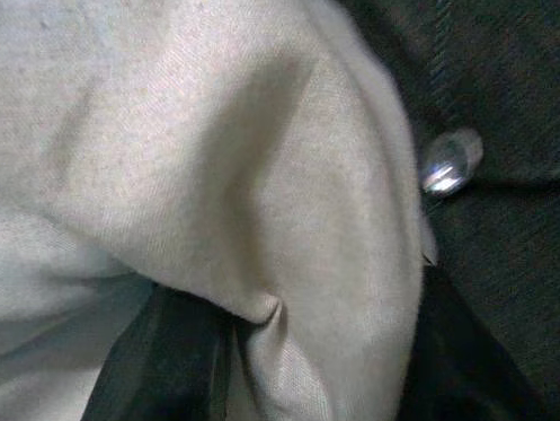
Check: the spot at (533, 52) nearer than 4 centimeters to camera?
No.
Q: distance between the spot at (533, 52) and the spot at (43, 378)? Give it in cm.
Roughly 11.1 centimeters in a straight line.
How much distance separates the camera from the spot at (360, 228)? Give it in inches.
Depth: 2.4 inches.
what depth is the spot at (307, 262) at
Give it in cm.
The spot at (307, 262) sits about 6.3 centimeters away.
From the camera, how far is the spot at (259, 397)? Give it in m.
The depth is 0.072 meters.
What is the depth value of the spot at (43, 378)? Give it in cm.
Its depth is about 9.1 centimeters.
